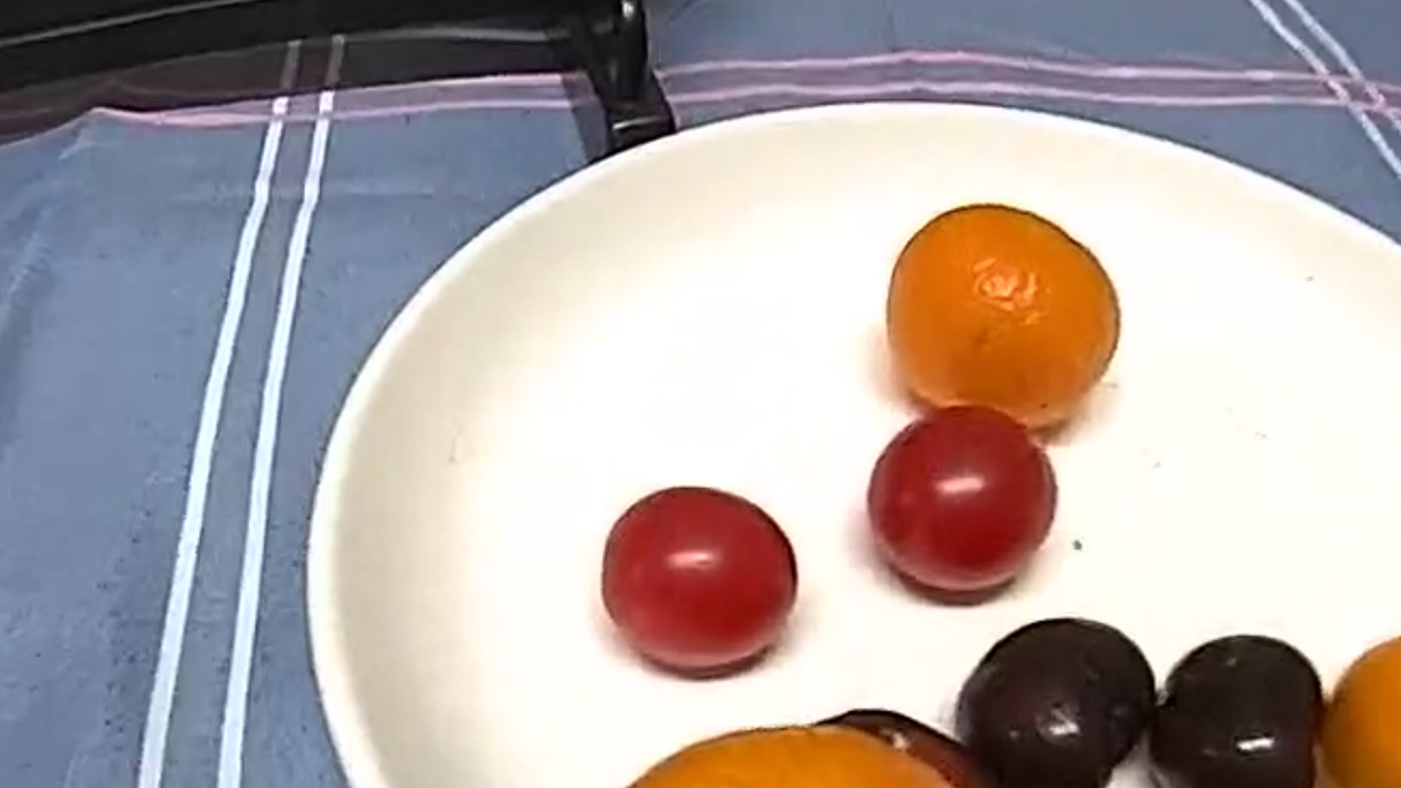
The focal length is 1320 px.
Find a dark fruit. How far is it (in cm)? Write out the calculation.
Pixel: (1058, 701)
Edges: (994, 645), (1117, 768)
Size in the image = sqrt((1117 - 994)^2 + (768 - 645)^2) = 174 px
True size ≈ 2.6 cm
Depth = focal length * true size / size in the image = 1320 * 2.6 / 174 = 19.7 cm
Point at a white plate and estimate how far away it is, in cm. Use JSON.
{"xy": [1320, 449], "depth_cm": 26.3}
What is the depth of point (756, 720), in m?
0.209
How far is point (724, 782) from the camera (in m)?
0.106
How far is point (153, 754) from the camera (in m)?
0.195
